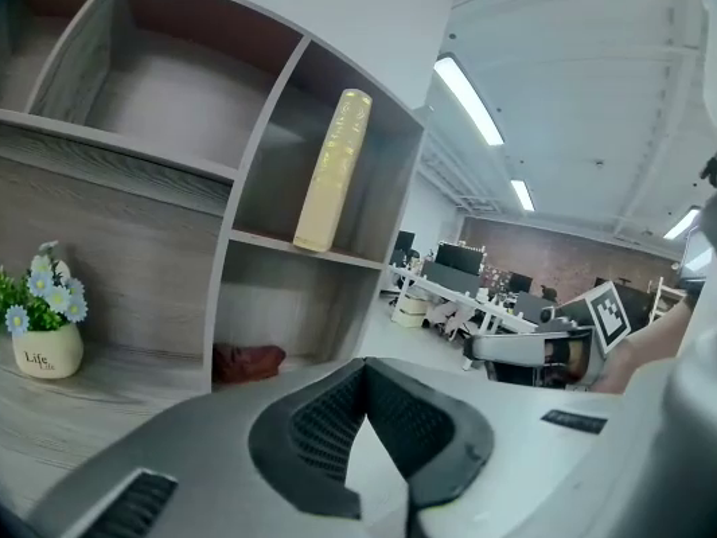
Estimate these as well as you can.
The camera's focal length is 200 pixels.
The estimated depth of the book from the camera is 9 inches.
In reality, the book is 2 inches wide.
